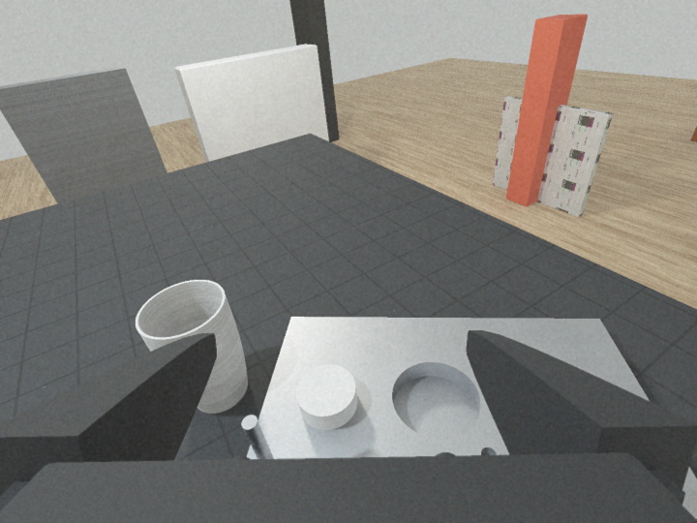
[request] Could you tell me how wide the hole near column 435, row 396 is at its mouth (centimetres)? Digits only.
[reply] 4.7
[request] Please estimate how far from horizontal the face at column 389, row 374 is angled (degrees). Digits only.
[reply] 0
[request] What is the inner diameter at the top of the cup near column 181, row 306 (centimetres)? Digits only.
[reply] 4.4
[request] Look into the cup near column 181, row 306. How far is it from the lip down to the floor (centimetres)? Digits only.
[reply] 6.8
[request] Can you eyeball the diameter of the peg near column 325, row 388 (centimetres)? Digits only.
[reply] 3.2
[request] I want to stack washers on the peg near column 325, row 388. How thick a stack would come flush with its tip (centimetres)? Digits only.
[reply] 1.3
